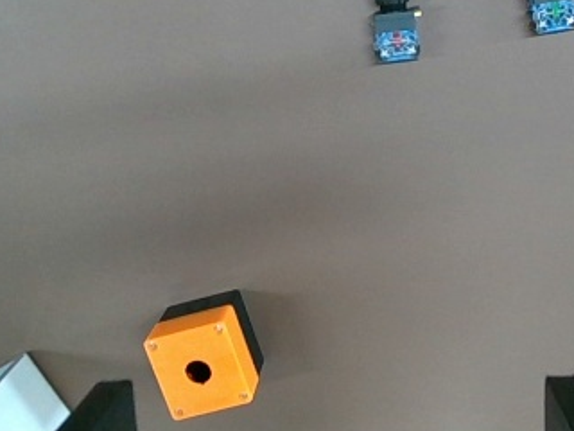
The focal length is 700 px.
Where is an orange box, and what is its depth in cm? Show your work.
Position in the image: (201, 356)
Opposite edges: (190, 311), (215, 412)
Apparent size = √((215 − 190)² + (412 − 311)²) = 104 px
True size ≈ 8.7 cm
Depth = focal length × true size / apparent size = 700 × 8.7 / 104 = 58.6 cm
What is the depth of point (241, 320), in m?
0.613
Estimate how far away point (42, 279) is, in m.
0.625
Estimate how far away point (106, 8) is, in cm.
57.2
